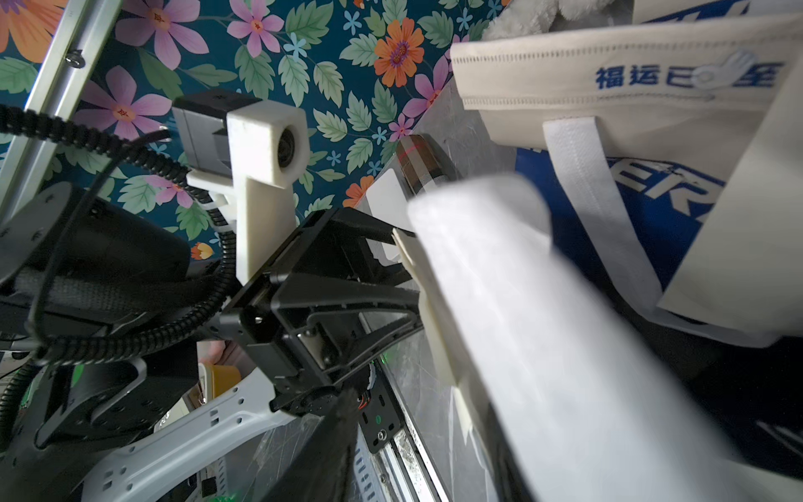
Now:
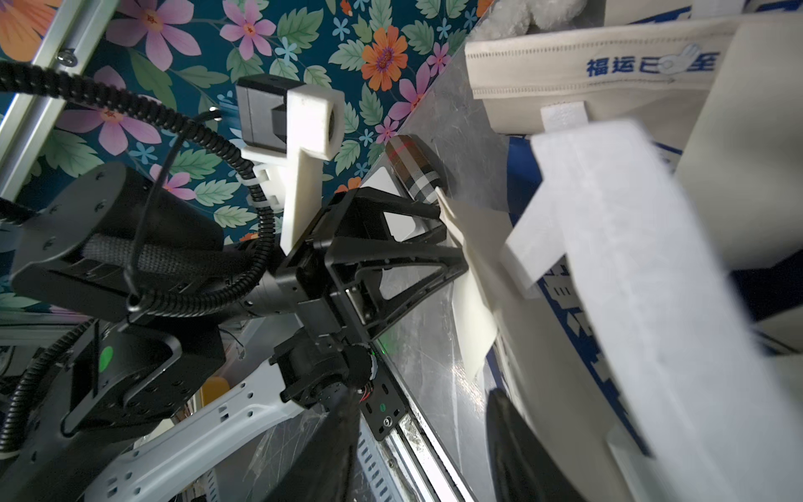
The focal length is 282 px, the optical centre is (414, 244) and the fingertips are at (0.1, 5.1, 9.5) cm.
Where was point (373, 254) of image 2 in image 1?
[327, 299]
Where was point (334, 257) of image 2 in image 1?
[280, 301]
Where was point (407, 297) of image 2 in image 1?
[374, 340]
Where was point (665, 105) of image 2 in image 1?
[704, 126]
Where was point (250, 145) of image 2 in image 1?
[197, 170]
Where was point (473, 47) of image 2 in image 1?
[459, 50]
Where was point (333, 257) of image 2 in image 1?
[280, 300]
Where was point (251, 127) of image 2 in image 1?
[194, 151]
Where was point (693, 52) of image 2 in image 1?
[743, 61]
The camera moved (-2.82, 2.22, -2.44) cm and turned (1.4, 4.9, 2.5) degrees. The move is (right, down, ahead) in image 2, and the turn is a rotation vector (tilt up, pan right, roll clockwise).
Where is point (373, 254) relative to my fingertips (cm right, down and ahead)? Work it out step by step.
Match in image 1: (327, 299)
Lens distortion: small
Without the rotation = (327, 299) rotated by (-1.4, -4.9, -2.5) degrees = (302, 312)
Disparity in x = 302 − 373 = -71 px
Pixels from centre = 302 − 414 = -112 px
Depth = (focal length × move right − pixels from centre × move ahead) / disparity = (282 × (-2.82) − (-112) × (-2.44)) / (-71) = (-795.24 − 273.28) / (-71) = -1068.52 / (-71) = 15.0 cm
Right of the camera = (x − centre x) × depth / focal length = (373 − 414) × 15.0 / 282 = -2.2 cm
Down from the camera = (y − centre y) × depth / focal length = (254 − 244) × 15.0 / 282 = 0.5 cm
Offset = (right, down, depth) − fingertips = (-2.2, 0.5, 15.0) − (0.1, 5.1, 9.5) = (-2.3, -4.6, 5.5) cm
Would closing now pinch that exact spot? no
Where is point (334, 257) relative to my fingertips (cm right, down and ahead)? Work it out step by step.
Match in image 1: (280, 301)
Lens distortion: small
Without the rotation = (280, 301) rotated by (-1.4, -4.9, -2.5) degrees = (251, 318)
Disparity in x = 251 − 334 = -83 px
Pixels from centre = 251 − 414 = -163 px
Depth = (focal length × move right − pixels from centre × move ahead) / disparity = (282 × (-2.82) − (-163) × (-2.44)) / (-83) = (-795.24 − 397.72) / (-83) = -1192.96 / (-83) = 14.4 cm
Right of the camera = (x − centre x) × depth / focal length = (334 − 414) × 14.4 / 282 = -4.1 cm
Down from the camera = (y − centre y) × depth / focal length = (257 − 244) × 14.4 / 282 = 0.7 cm
Offset = (right, down, depth) − fingertips = (-4.1, 0.7, 14.4) − (0.1, 5.1, 9.5) = (-4.2, -4.4, 4.9) cm
Would closing now pinch that exact spot? no
